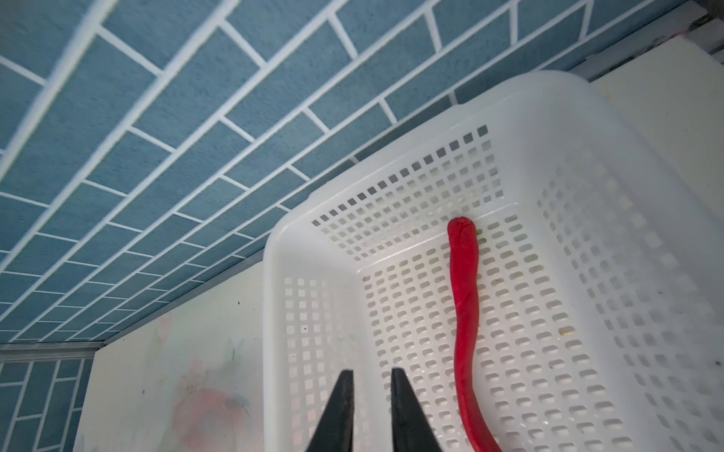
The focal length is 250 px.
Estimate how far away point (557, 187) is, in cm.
20.1
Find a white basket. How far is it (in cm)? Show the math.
Position in the image: (599, 371)
Opposite edges: (493, 88), (493, 433)
Size in the image = 433 - 88 = 345 px
Actual size: about 24.4 cm
Distance = focal length * actual size / size in the image = 250 * 24.4 / 345 = 17.7 cm
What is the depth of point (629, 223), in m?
0.15
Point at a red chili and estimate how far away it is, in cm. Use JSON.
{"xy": [461, 228], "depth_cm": 24.4}
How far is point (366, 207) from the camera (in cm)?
24.0
